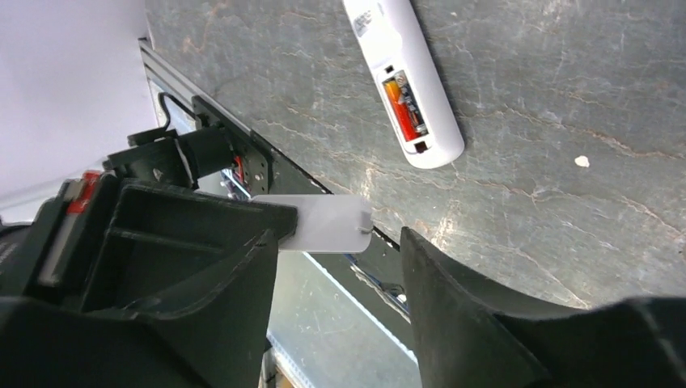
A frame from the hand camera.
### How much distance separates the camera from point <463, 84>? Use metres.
0.222 metres

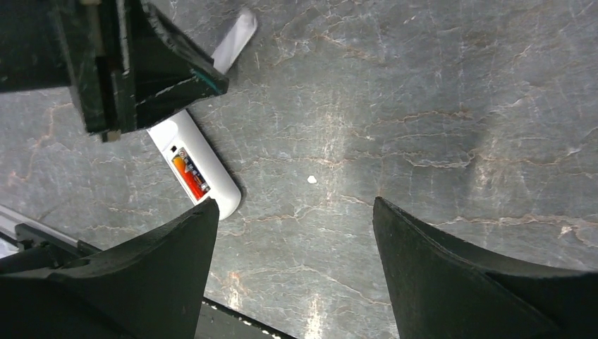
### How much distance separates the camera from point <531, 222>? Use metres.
0.179 metres

